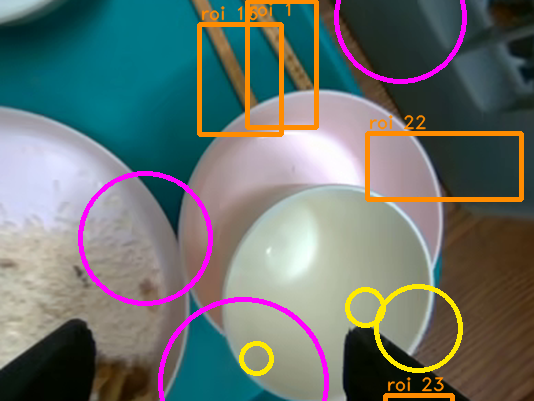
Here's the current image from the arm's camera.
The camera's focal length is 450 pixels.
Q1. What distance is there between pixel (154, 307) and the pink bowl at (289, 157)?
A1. about 4.0 inches

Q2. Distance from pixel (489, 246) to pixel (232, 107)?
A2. about 6.9 inches

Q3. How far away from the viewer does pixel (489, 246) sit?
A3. about 11.0 inches

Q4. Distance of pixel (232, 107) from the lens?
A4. about 8.9 inches

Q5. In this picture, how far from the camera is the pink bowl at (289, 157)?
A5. about 8.8 inches

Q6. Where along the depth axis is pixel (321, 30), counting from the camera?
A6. about 8.6 inches

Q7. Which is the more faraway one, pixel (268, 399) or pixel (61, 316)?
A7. pixel (268, 399)

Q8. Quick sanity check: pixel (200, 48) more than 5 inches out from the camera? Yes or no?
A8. yes

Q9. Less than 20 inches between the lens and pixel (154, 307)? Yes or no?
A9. yes

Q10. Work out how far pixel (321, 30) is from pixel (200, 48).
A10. about 2.4 inches

